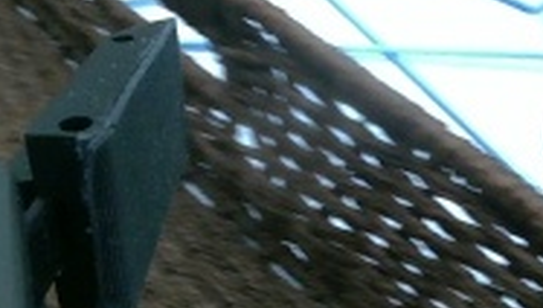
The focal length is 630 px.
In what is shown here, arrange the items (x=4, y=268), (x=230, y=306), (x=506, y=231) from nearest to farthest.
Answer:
1. (x=4, y=268)
2. (x=506, y=231)
3. (x=230, y=306)

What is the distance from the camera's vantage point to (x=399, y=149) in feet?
0.56

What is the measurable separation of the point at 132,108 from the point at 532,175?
25.2 centimetres

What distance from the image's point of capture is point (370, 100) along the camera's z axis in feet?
0.56

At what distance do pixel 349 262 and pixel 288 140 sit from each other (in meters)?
0.05

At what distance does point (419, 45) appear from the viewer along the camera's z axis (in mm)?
345

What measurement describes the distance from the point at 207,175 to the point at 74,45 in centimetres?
10.3

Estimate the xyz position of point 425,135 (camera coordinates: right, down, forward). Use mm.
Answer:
(40, -5, 160)

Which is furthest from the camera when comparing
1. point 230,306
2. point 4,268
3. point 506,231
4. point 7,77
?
point 7,77

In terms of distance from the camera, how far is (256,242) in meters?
0.27

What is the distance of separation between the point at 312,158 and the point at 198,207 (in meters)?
0.09

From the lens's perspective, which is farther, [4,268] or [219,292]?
[219,292]

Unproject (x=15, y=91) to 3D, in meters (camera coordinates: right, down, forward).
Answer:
(-0.120, -0.030, 0.309)

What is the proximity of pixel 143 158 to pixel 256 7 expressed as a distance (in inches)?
4.30

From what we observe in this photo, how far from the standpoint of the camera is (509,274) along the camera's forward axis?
0.528 ft

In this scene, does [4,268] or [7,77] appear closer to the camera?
[4,268]

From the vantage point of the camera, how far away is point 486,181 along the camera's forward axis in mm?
150

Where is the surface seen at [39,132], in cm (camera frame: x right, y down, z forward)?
(-2.8, -0.3, 7.9)

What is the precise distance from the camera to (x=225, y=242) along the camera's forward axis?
0.27m

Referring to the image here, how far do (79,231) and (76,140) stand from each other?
0.040 feet

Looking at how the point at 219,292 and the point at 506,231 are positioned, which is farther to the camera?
the point at 219,292

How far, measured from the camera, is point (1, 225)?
0.07 metres

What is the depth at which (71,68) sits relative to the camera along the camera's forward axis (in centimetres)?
32.1
